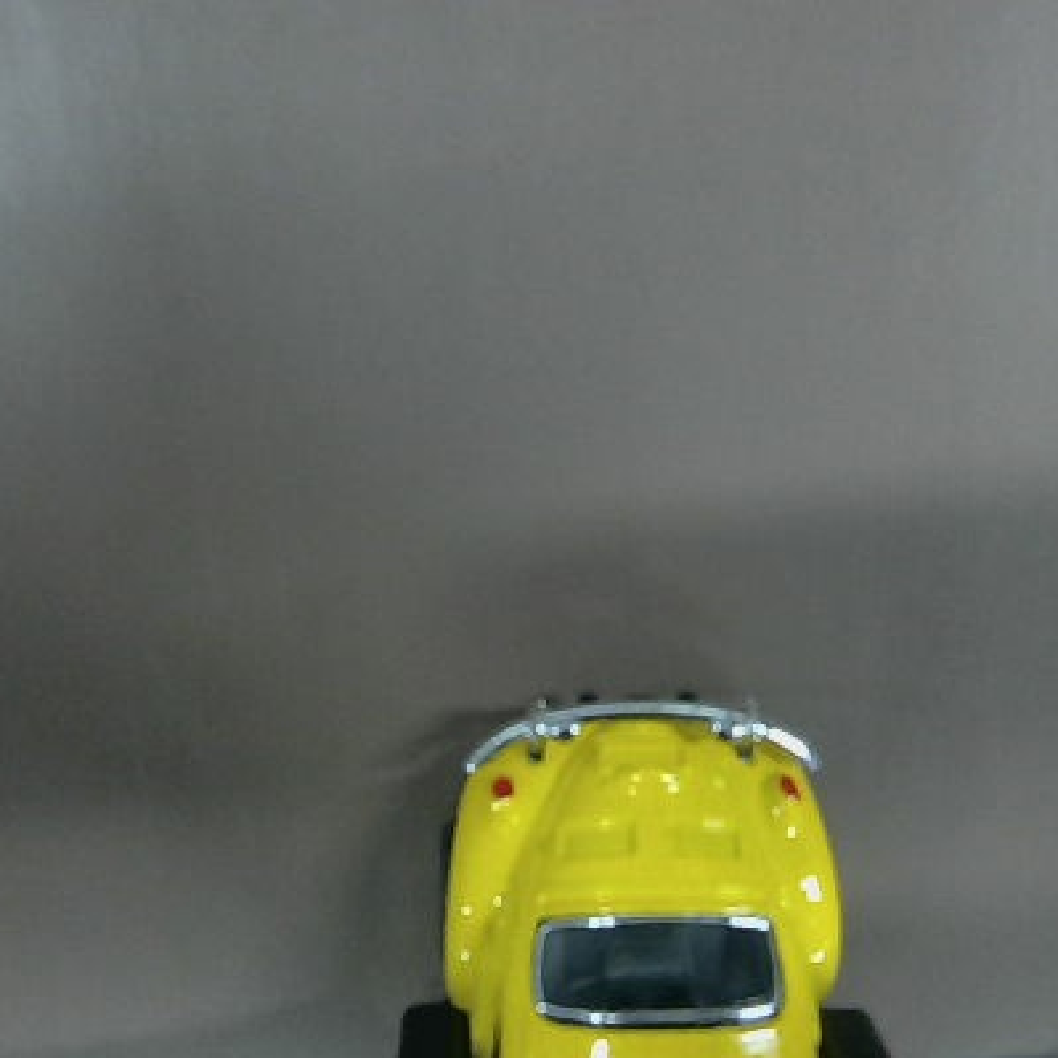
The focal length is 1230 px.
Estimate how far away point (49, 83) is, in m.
0.14
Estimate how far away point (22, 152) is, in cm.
14.0
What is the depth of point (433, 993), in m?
0.16
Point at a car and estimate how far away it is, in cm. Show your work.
Location: (645, 908)
Opposite edges: (446, 986), (831, 986)
Apparent size = 831 − 446 = 385 px
Physical size ≈ 4.3 cm
Depth = focal length × physical size ÷ apparent size = 1230 × 4.3 ÷ 385 = 13.7 cm
